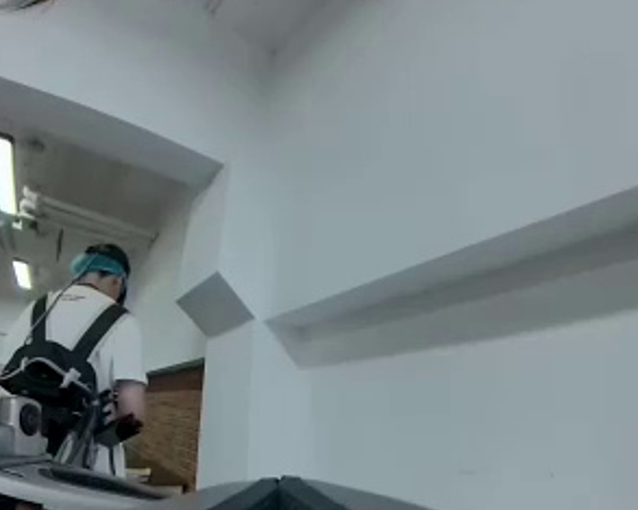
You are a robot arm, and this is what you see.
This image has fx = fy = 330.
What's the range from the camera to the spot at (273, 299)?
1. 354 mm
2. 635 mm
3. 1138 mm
3
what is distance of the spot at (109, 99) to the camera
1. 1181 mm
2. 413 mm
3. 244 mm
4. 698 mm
1
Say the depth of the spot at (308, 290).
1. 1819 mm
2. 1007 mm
2
